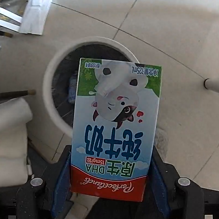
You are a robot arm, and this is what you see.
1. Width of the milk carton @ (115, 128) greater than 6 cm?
no
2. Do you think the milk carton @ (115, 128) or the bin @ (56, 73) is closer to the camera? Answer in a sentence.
The milk carton @ (115, 128) and the bin @ (56, 73) differ in depth, and the closer of them is the milk carton.
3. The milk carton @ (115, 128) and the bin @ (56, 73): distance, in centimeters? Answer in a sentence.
The real-world distance between the milk carton @ (115, 128) and the bin @ (56, 73) is approximately 35 cm.
